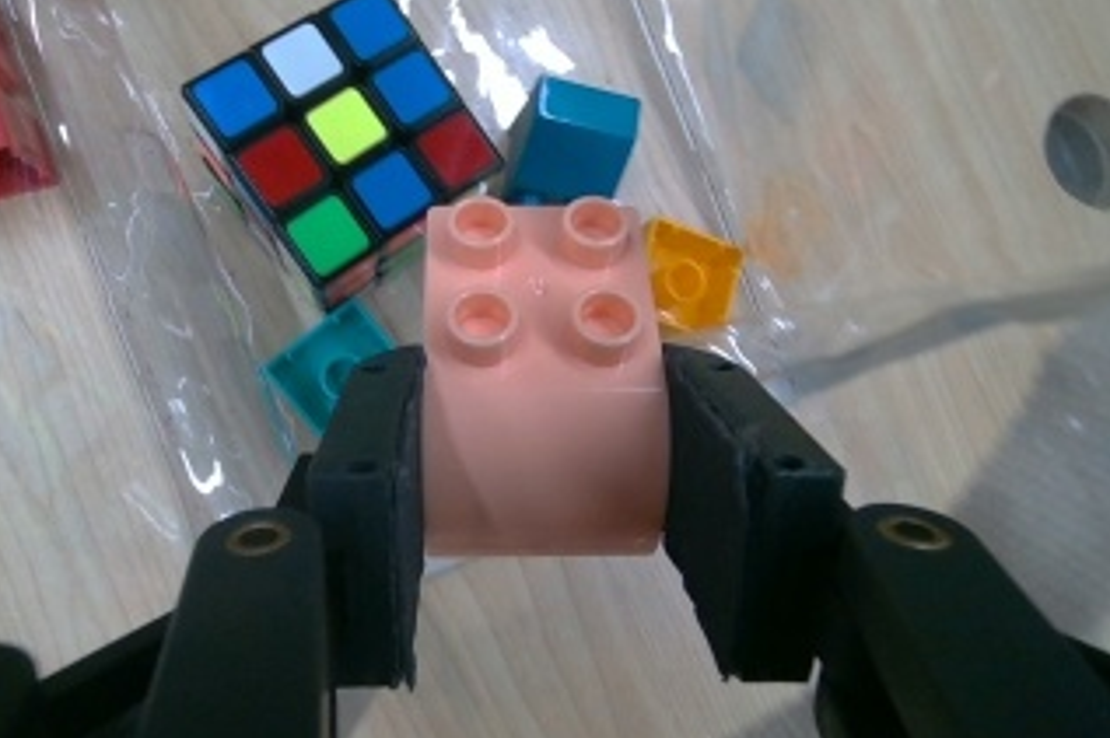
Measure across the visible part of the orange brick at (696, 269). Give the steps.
Physical size ≈ 3.0 cm
Opposite edges: (696, 232), (696, 330)
Apparent size = 330 − 232 = 98 px
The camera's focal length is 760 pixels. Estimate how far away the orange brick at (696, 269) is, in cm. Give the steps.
Distance = focal length × physical size / apparent size = 760 × 3.0 / 98 = 23.3 cm
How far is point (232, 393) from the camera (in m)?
0.222
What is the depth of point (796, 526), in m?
0.065
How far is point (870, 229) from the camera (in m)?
0.277
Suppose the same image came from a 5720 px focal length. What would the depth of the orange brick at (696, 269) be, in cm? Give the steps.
Distance = focal length × physical size / apparent size = 5720 × 3.0 / 98 = 175.1 cm
